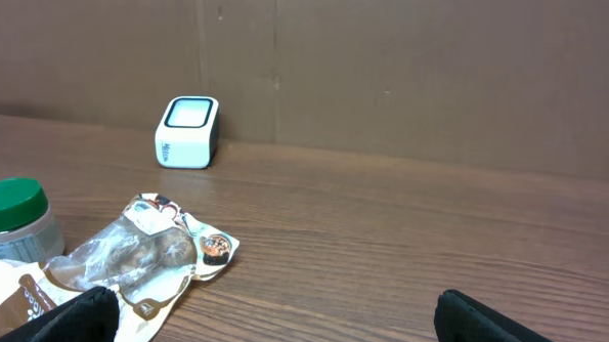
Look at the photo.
To push the packet located at (x=157, y=250) away from the round green lid located at (x=0, y=206), should I put my hand on the right or left side of the packet located at (x=157, y=250), as seen from the camera?
Answer: left
If the round green lid located at (x=0, y=206) is dragged toward the packet located at (x=157, y=250), which side of the round green lid located at (x=0, y=206) leads, left or right?
Answer: right
